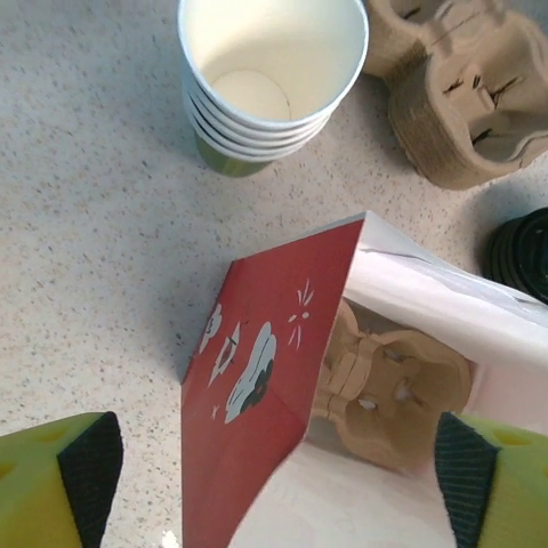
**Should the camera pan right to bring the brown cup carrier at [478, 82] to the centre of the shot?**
Yes.

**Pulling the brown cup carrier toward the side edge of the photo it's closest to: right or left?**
Right.

